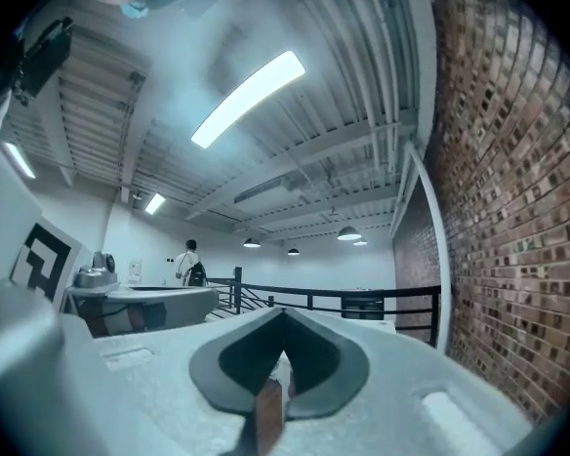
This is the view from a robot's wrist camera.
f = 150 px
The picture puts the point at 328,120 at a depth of 5.4 feet.
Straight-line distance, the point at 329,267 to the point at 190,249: 17.7 feet.
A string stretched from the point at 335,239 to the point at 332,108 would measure 17.8 feet.
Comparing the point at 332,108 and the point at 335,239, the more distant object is the point at 335,239.
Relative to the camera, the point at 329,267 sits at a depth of 20.1 feet.
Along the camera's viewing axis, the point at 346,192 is 11.1 feet out.
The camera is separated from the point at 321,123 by 5.5 feet.
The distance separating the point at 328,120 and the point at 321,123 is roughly 0.3 feet.
